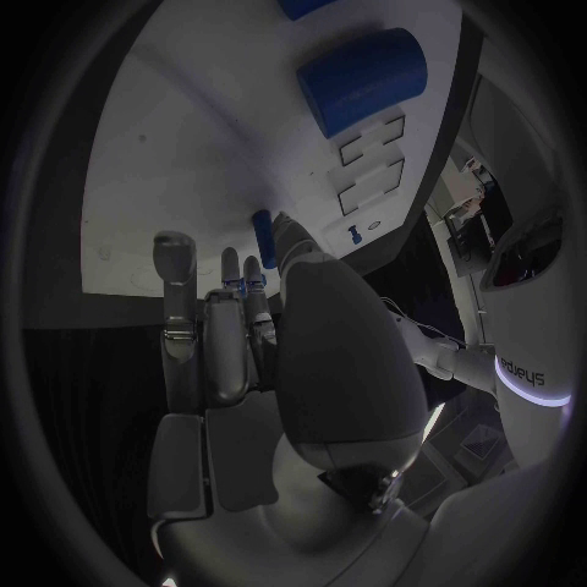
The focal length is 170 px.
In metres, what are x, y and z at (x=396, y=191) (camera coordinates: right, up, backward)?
(0.141, 0.107, -0.174)

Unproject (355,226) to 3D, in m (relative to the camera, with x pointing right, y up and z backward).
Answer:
(0.095, 0.077, -0.221)

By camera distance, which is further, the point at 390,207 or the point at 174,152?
the point at 390,207

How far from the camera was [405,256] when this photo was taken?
1.151 m

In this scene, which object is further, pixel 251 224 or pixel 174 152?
pixel 251 224

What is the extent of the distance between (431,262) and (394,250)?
0.959 meters

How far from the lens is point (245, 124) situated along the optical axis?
73 mm

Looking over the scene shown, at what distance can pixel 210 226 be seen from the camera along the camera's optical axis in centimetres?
11.9

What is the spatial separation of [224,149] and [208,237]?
0.071m

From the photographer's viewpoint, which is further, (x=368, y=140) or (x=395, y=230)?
(x=395, y=230)

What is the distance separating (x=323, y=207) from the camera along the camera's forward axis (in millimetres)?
172

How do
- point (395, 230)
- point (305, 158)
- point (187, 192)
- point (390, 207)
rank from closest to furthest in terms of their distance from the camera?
point (187, 192) < point (305, 158) < point (390, 207) < point (395, 230)

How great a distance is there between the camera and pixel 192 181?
79mm

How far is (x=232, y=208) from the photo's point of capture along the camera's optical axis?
4.43 inches

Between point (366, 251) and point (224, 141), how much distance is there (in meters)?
0.389

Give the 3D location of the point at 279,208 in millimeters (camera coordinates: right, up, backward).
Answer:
(-9, 58, -133)

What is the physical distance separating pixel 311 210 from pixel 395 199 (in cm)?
13.2

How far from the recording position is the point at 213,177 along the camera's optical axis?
8.4 centimetres

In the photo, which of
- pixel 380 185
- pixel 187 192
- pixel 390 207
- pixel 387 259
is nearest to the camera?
pixel 187 192

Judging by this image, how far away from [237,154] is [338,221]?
158 millimetres

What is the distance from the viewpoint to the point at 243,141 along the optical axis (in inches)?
3.16

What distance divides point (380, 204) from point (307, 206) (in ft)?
0.358

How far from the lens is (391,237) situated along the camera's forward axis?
0.364 metres
